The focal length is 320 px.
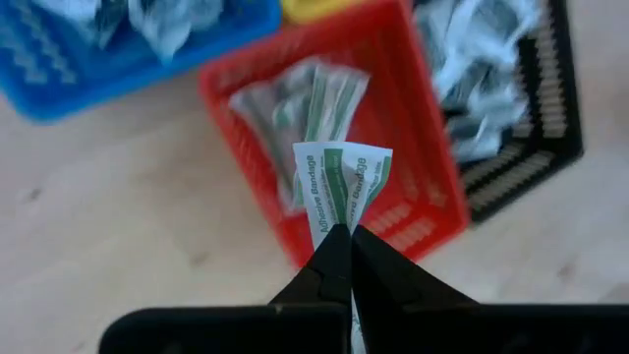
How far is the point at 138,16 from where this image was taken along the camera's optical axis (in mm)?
152

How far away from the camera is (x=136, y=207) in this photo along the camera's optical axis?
19.2 centimetres

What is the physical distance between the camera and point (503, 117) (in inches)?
8.39

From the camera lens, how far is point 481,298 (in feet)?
1.008

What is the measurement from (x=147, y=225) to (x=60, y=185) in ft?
0.166

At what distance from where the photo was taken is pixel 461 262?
288 mm

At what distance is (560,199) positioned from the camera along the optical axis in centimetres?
31.3

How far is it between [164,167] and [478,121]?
8.08 inches

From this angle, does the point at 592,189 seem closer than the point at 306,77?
No

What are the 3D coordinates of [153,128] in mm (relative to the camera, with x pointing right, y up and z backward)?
(-96, 30, -185)

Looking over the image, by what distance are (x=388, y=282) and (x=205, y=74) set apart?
4.58 inches

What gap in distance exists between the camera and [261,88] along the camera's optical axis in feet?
0.631

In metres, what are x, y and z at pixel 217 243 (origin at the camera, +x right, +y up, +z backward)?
(-0.066, -0.042, -0.213)

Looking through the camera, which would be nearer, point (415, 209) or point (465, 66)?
point (465, 66)

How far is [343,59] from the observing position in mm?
210

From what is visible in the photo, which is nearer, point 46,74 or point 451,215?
point 46,74

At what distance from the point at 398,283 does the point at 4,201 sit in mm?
214
